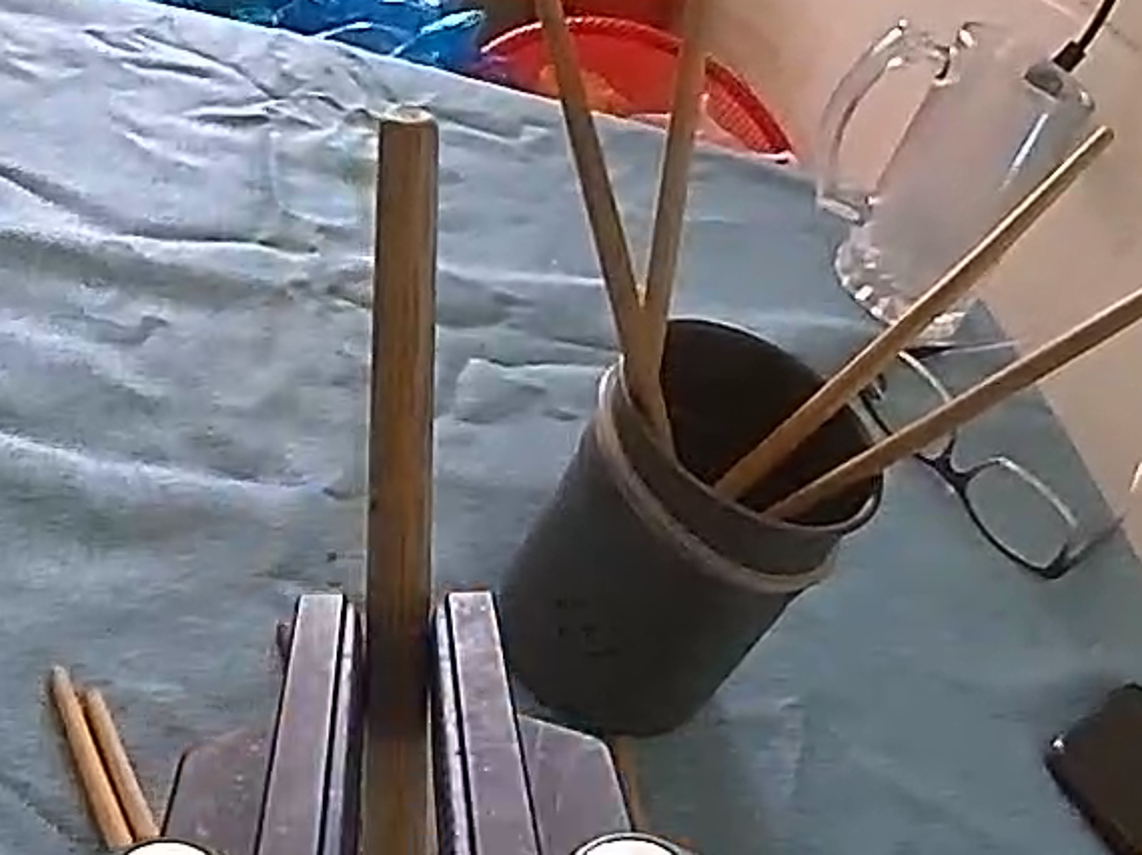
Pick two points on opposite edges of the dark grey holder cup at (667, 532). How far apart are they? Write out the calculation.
Real span ≈ 7.1 cm
Opposite edges: (563, 474), (790, 602)
Apparent span = √((790 − 563)² + (602 − 474)²) = 261 px
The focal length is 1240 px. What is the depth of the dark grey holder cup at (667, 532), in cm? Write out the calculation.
Distance from the camera = focal length × real span ÷ apparent span = 1240 × 7.1 ÷ 261 = 33.7 cm
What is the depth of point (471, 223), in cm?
54.3
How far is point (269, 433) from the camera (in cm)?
40.2
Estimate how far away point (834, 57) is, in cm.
107.1
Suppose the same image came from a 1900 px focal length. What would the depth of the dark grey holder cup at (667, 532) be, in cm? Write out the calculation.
Distance from the camera = focal length × real span ÷ apparent span = 1900 × 7.1 ÷ 261 = 51.7 cm
